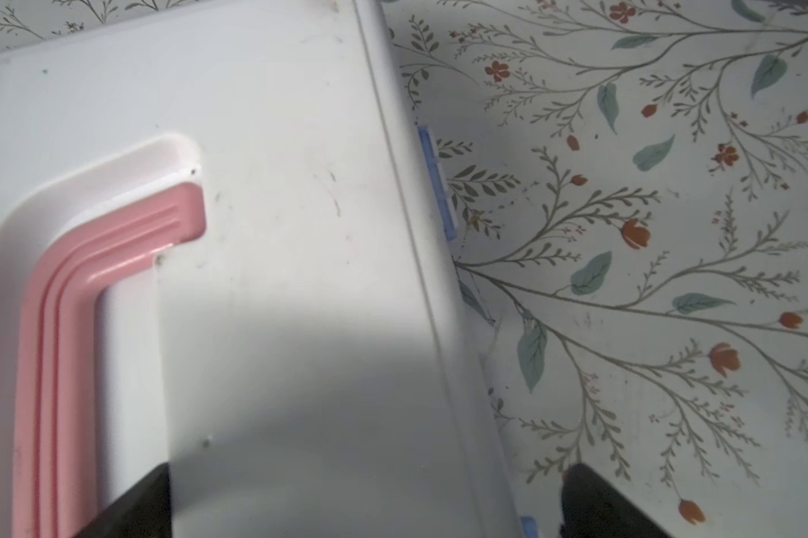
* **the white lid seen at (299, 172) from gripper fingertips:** 7.7cm
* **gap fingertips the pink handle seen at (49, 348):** 9.0cm
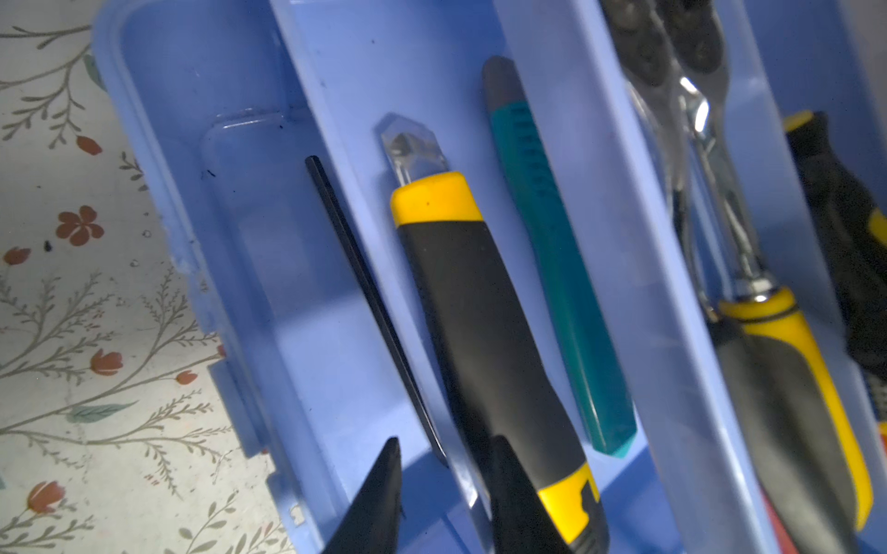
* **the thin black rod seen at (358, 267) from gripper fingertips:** 12.1cm
